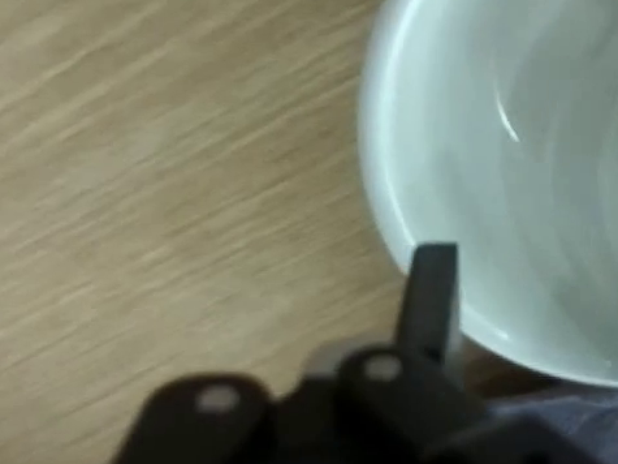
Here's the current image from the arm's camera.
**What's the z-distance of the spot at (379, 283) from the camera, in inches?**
10.6 inches.

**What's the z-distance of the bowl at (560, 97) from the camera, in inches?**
9.0 inches.

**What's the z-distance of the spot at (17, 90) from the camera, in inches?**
9.6 inches.

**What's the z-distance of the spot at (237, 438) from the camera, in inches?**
4.2 inches.

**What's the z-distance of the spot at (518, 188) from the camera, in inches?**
8.9 inches.

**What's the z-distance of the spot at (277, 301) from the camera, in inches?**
10.9 inches.

